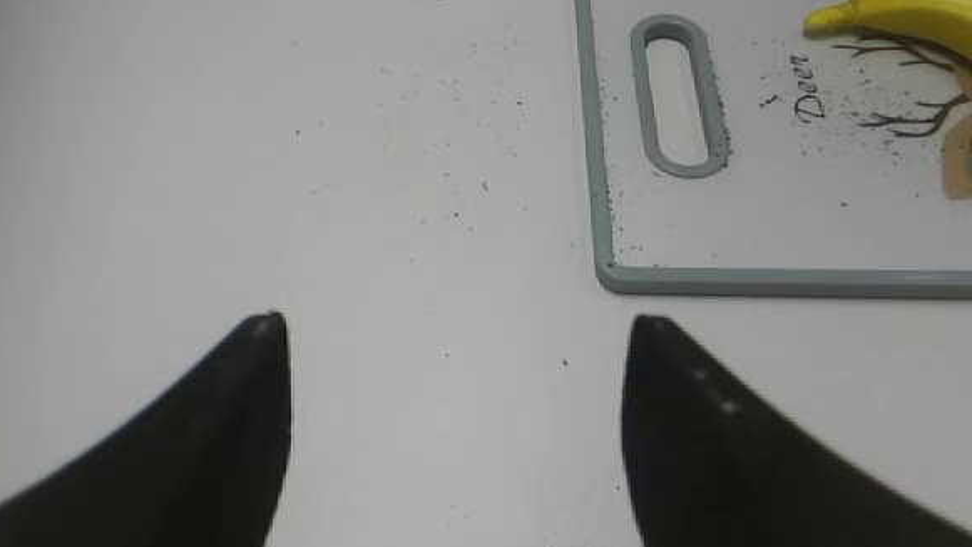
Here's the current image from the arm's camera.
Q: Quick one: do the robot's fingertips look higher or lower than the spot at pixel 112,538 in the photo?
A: Higher.
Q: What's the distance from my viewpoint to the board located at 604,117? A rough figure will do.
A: 42 cm.
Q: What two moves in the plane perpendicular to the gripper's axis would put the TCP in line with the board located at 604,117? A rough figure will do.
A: Right 8 cm and down 6 cm.
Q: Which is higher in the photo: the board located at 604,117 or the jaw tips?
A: The board located at 604,117.
